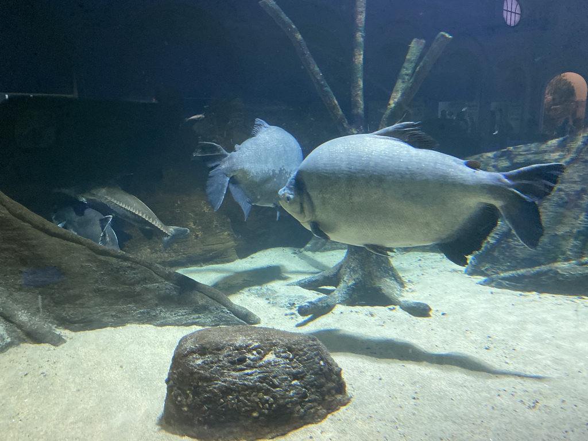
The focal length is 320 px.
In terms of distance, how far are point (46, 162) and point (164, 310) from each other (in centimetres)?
286

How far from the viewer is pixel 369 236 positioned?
2.23 metres

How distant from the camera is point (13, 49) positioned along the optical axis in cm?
494

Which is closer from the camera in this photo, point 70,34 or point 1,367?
point 1,367

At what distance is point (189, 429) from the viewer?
167 cm

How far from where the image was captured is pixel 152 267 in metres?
3.02

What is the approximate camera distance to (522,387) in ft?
6.59

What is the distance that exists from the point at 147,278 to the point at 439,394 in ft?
8.22

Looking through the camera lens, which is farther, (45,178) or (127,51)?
(127,51)

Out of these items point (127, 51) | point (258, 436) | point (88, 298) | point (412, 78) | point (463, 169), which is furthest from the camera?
point (127, 51)

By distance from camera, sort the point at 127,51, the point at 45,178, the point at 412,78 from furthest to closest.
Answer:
1. the point at 127,51
2. the point at 412,78
3. the point at 45,178

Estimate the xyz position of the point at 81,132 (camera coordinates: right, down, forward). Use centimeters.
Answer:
(-295, -122, 447)

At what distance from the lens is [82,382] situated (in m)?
2.13

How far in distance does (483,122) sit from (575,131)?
63.8 inches

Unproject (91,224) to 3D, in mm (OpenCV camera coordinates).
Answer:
(-2495, 53, 3969)

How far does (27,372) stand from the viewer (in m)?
2.18

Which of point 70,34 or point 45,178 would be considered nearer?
point 45,178

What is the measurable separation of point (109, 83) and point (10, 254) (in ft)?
14.4

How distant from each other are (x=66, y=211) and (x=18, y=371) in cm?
230

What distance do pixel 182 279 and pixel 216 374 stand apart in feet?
5.06

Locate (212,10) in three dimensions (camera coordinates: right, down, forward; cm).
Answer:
(-175, -450, 693)

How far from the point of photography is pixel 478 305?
3398 mm

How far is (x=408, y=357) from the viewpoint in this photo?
8.15 feet
